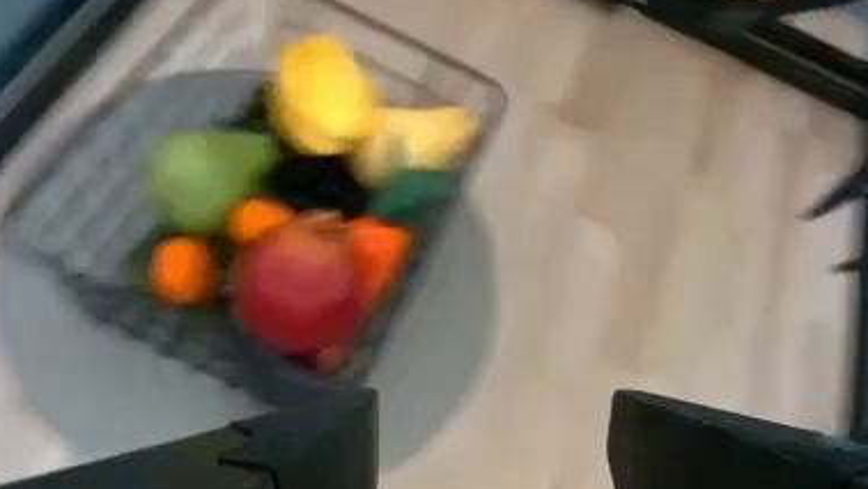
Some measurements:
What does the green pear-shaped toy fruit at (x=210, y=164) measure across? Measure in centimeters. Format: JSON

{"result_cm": 7.5}

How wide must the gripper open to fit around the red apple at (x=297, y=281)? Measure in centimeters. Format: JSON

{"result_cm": 7.7}

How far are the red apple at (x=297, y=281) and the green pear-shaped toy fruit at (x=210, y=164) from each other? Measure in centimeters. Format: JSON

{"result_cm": 12.2}

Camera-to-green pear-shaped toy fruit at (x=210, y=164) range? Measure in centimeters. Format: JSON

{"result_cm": 50.5}

